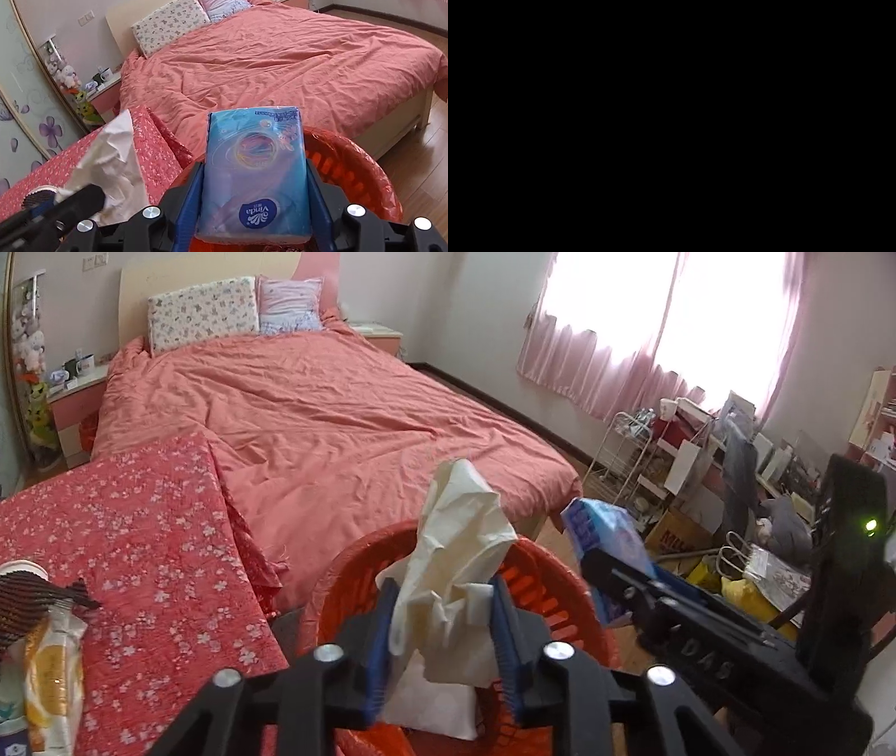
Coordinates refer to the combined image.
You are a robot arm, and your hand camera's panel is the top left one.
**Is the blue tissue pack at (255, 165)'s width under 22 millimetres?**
no

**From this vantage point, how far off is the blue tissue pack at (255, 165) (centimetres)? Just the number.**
10.2

